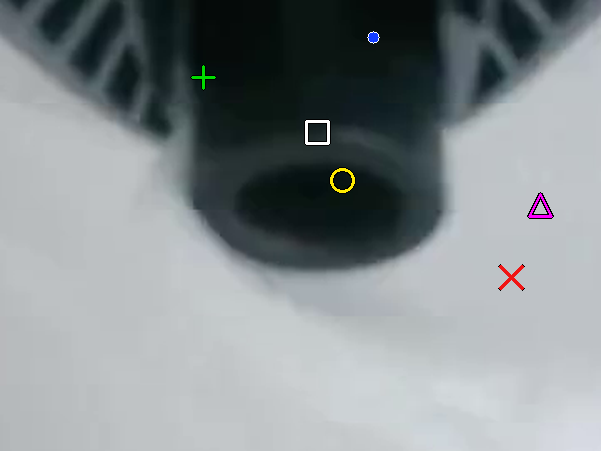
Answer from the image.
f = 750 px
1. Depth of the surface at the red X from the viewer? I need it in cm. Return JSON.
{"value_cm": 19.5}
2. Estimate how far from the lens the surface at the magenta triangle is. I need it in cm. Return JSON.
{"value_cm": 19.3}
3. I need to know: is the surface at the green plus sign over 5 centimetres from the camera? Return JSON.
{"value": true}
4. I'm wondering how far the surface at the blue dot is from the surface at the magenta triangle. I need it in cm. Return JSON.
{"value_cm": 12.8}
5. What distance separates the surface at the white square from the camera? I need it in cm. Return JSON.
{"value_cm": 7.5}
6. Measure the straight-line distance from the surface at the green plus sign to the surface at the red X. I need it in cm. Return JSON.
{"value_cm": 13.2}
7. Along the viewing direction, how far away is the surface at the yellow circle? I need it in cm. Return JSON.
{"value_cm": 9.1}
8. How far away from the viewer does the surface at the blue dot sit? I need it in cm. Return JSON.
{"value_cm": 7.8}
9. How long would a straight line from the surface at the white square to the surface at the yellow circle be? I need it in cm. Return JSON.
{"value_cm": 1.6}
